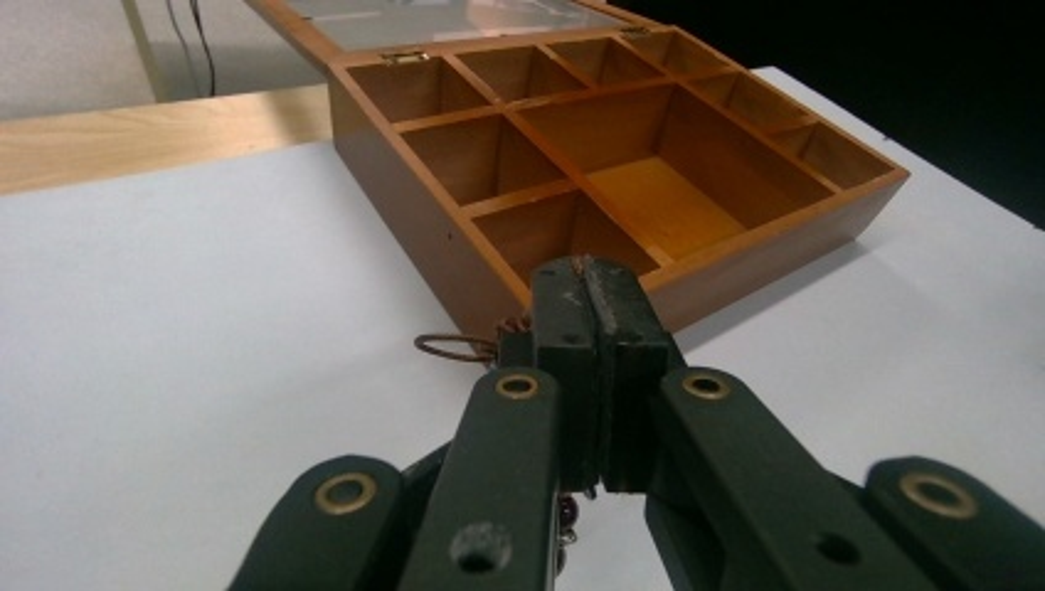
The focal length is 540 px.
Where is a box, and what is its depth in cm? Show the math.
Pixel: (585, 139)
Opposite edges: (351, 167), (900, 167)
Size in pixels = 900 - 351 = 549 px
Actual size ≈ 30.6 cm
Depth = focal length · actual size / size in pixels = 540 · 30.6 / 549 = 30.1 cm
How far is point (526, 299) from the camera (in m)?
0.183
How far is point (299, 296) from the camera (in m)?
0.234
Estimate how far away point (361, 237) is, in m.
0.265
